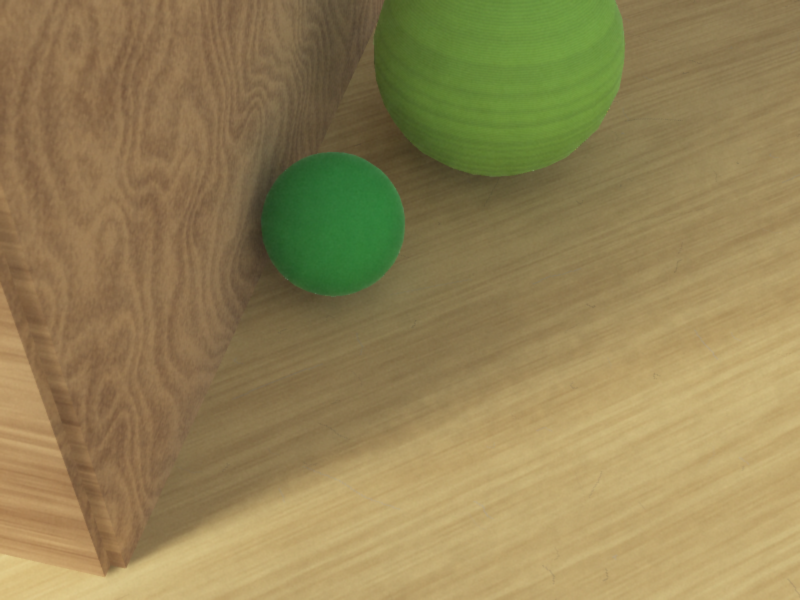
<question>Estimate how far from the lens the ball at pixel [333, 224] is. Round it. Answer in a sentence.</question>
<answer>The estimated depth of the ball at pixel [333, 224] from the camera is 0.32 metres.</answer>
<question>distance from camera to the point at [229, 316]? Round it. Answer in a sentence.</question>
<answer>Measured from the camera, the point at [229, 316] is 0.33 metres away.</answer>
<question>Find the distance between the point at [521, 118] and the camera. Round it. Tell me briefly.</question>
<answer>The point at [521, 118] is at a depth of 0.34 metres.</answer>
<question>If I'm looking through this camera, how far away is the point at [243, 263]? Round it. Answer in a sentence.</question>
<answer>The distance from the camera to the point at [243, 263] is 0.33 metres.</answer>
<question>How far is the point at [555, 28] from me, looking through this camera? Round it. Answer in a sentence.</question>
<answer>Relative to the camera, the point at [555, 28] sits at a depth of 0.34 metres.</answer>
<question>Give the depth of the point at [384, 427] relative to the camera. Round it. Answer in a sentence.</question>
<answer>The image puts the point at [384, 427] at a depth of 0.31 metres.</answer>
